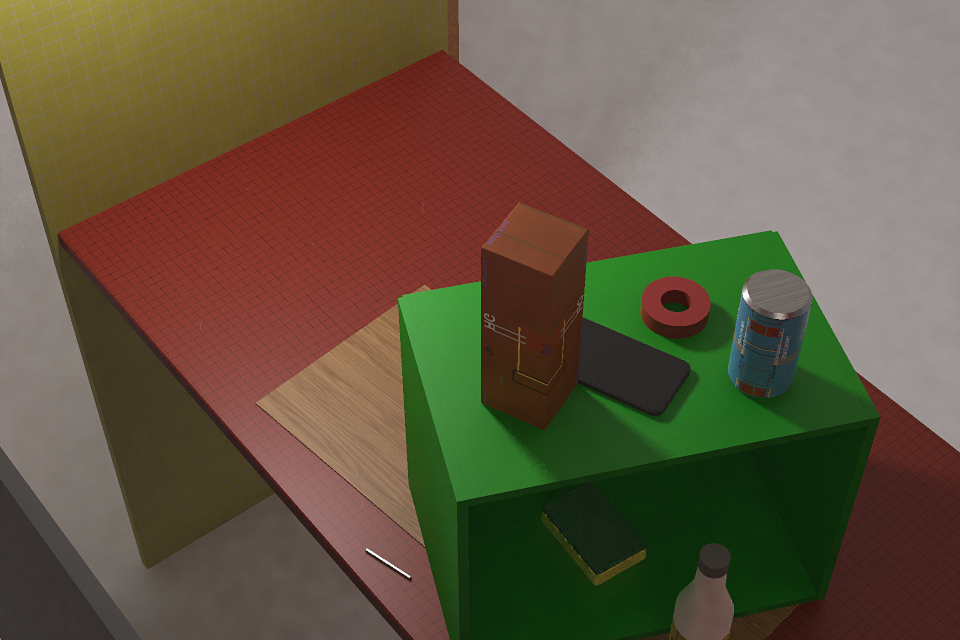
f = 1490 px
The real-world distance between the spot at pixel <151, 44> and the can at <769, 333> is approximately 1.03 m.
Of the spot at pixel <97, 195> and the can at <769, 333>, the camera is farther from the spot at pixel <97, 195>.
From where the picture was taken, the bottle at <705, 600> is about 1.50 m away.
